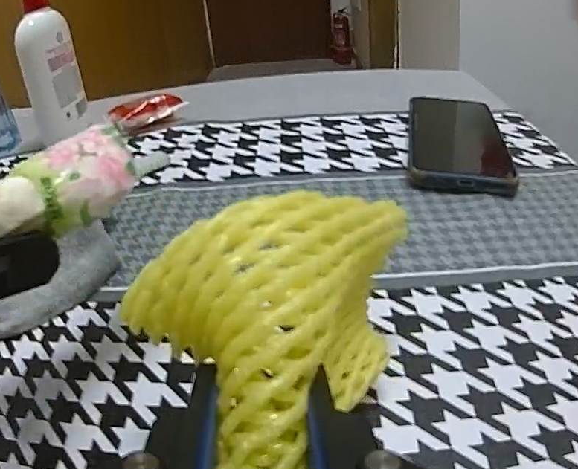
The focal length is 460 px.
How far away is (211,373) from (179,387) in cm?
8.1

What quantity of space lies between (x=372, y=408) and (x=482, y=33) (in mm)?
1326

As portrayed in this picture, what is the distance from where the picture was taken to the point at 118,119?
0.43 m

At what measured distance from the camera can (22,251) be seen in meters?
0.13

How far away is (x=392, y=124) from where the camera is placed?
394 mm

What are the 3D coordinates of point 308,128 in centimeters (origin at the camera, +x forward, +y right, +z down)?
(39.4, 1.8, -9.3)

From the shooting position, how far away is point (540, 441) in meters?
0.14

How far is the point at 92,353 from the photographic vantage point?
0.19 m

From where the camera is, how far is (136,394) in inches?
6.80

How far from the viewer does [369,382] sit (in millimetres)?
126

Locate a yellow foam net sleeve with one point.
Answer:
(274, 290)

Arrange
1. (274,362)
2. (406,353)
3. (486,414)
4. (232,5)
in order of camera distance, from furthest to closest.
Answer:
(232,5) > (406,353) > (486,414) > (274,362)

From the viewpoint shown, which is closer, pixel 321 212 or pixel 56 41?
pixel 321 212

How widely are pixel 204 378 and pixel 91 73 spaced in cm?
179.8

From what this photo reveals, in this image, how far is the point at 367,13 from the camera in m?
2.67

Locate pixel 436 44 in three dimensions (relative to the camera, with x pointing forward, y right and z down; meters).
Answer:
(1.435, 0.517, -0.662)

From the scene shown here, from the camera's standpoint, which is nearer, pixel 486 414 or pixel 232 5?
pixel 486 414

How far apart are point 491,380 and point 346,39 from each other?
3751 mm
